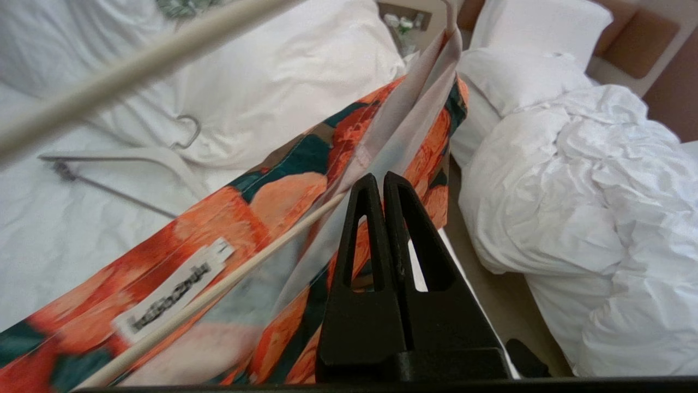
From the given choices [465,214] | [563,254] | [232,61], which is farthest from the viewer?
[465,214]

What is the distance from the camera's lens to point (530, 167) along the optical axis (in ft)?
3.872

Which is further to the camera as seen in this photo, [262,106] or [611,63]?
[611,63]

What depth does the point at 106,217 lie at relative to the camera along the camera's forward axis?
0.724m

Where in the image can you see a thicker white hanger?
(136, 158)

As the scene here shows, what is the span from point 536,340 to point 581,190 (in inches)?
26.98

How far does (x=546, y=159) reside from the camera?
118.2 centimetres

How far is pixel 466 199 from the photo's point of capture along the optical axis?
4.325 ft

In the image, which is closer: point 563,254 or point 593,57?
point 563,254

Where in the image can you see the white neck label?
[172, 291]

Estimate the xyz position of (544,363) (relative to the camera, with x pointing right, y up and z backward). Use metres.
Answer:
(0.741, -0.620, -1.342)

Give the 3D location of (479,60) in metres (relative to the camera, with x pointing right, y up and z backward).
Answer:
(0.552, 0.601, -1.516)

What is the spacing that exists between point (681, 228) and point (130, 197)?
1.334 meters

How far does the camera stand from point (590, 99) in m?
1.421

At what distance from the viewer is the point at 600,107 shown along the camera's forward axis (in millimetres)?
1392

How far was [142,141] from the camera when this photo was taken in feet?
2.711

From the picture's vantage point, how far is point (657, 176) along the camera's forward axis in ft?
3.559

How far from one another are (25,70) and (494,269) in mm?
1489

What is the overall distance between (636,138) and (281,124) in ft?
4.149
